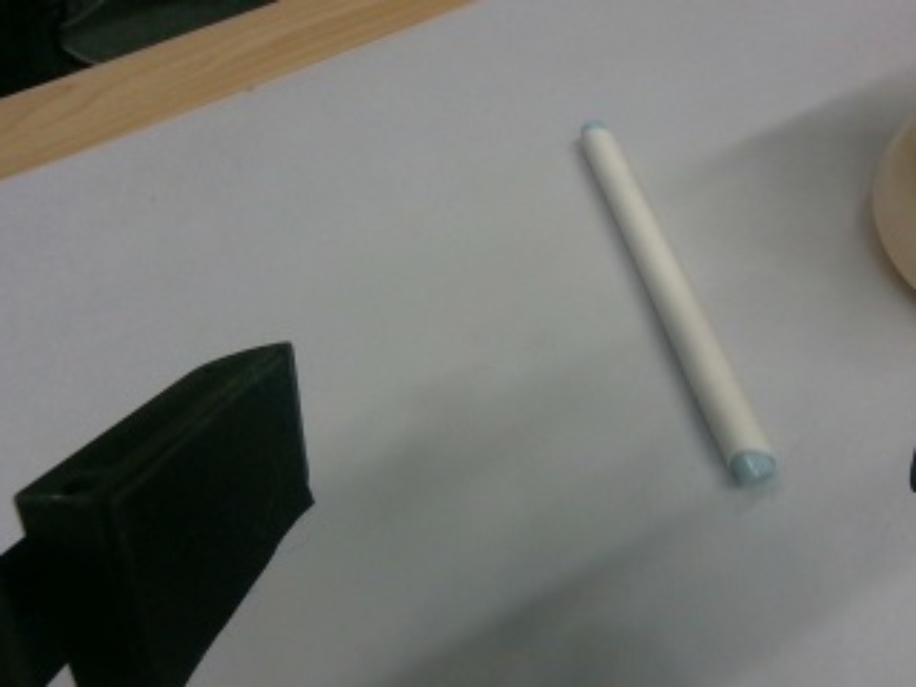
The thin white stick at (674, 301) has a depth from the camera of 19.2 cm.
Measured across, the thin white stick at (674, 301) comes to 1.4 cm.
